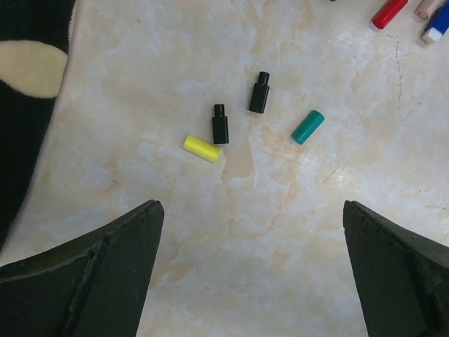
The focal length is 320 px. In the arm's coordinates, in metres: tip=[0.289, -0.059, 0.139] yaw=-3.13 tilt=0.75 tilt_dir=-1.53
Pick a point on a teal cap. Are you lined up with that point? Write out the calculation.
Teal cap: at (314, 119)
Where the gripper would land if it went straight down: (256, 174)
Error right in the image ≈ 0.049 m
Error up in the image ≈ 0.047 m
Image right, in the arm's axes = (cos(yaw), sin(yaw)) = (cos(-3.13), sin(-3.13)) = (-1.000, -0.012)
Image up, in the arm's axes = (-sin(yaw), cos(yaw)) = (0.012, -1.000)
Move = error right · image right + error up · image up = 0.049 · (-1.000, -0.012) + 0.047 · (0.012, -1.000) = (-0.048, -0.048) m
New position = tip + move = (0.289, -0.059) + (-0.048, -0.048) = (0.241, -0.107) m
Distance to move = √((-0.048)² + (-0.048)²) = 0.068 m
Lined up (within 0.02 m)? 0.068 ≥ 0.02, so no
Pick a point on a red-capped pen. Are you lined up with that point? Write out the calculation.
Red-capped pen: at (381, 17)
Where the gripper would land if it went straight down: (256, 174)
Error right in the image ≈ 0.104 m
Error up in the image ≈ 0.132 m
Image right, in the arm's axes = (cos(yaw), sin(yaw)) = (cos(-3.13), sin(-3.13)) = (-1.000, -0.012)
Image up, in the arm's axes = (-sin(yaw), cos(yaw)) = (0.012, -1.000)
Move = error right · image right + error up · image up = 0.104 · (-1.000, -0.012) + 0.132 · (0.012, -1.000) = (-0.102, -0.133) m
New position = tip + move = (0.289, -0.059) + (-0.102, -0.133) = (0.187, -0.192) m
Distance to move = √((-0.102)² + (-0.133)²) = 0.168 m
Lined up (within 0.02 m)? 0.168 ≥ 0.02, so no
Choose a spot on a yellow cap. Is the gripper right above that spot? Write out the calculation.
Yellow cap: at (196, 146)
Where the gripper would land if it went straight down: (256, 174)
Error right in the image ≈ -0.052 m
Error up in the image ≈ 0.026 m
Image right, in the arm's axes = (cos(yaw), sin(yaw)) = (cos(-3.13), sin(-3.13)) = (-1.000, -0.012)
Image up, in the arm's axes = (-sin(yaw), cos(yaw)) = (0.012, -1.000)
Move = error right · image right + error up · image up = -0.052 · (-1.000, -0.012) + 0.026 · (0.012, -1.000) = (0.052, -0.025) m
New position = tip + move = (0.289, -0.059) + (0.052, -0.025) = (0.341, -0.084) m
Distance to move = √(0.052² + (-0.025)²) = 0.058 m
Lined up (within 0.02 m)? 0.058 ≥ 0.02, so no
